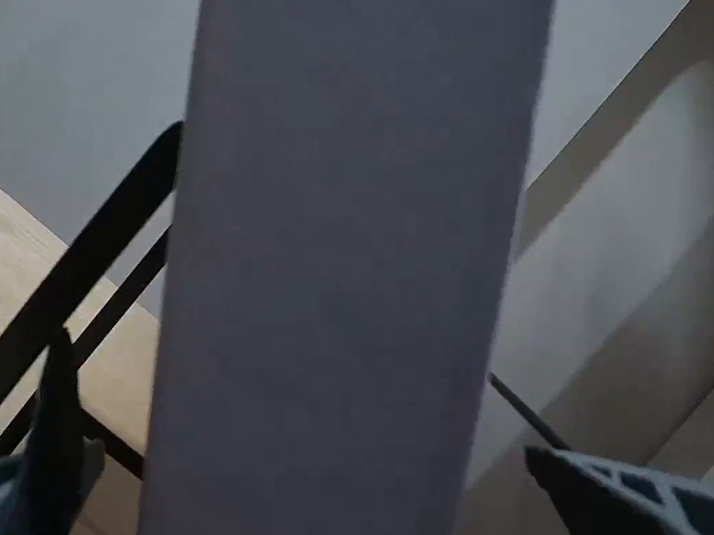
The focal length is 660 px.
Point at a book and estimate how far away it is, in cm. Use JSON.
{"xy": [368, 158], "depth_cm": 6.8}
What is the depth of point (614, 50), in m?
1.295
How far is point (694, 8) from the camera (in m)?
1.491
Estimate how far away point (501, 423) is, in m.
1.596
